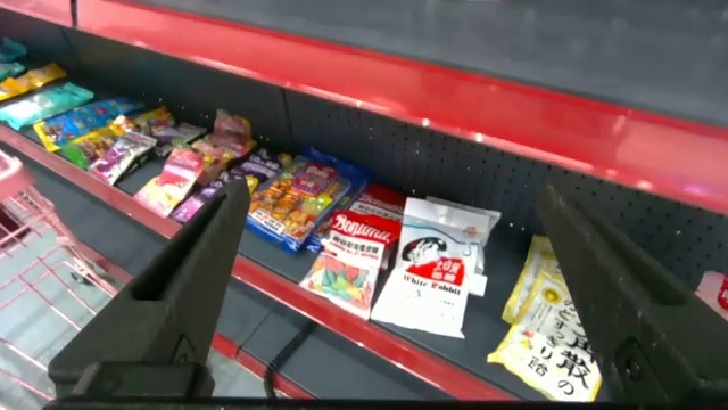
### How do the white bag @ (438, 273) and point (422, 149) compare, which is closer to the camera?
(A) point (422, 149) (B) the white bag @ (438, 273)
(B)

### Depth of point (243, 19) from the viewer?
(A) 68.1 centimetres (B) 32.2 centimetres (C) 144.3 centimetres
(B)

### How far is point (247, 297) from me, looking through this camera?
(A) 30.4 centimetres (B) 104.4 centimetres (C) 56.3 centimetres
(B)

